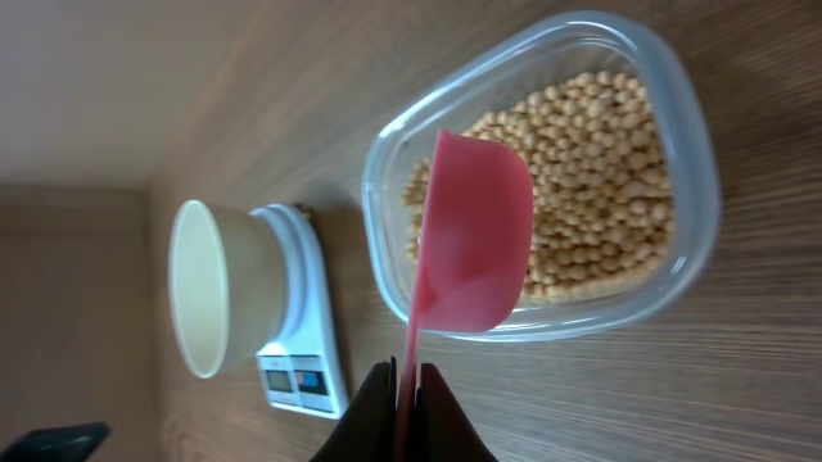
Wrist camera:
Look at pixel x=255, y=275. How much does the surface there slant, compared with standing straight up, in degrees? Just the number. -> 20
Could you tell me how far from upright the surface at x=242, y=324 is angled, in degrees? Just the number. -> 15
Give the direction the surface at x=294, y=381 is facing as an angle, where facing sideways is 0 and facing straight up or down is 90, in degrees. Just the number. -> 83
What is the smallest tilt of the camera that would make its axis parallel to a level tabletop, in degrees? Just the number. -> 43
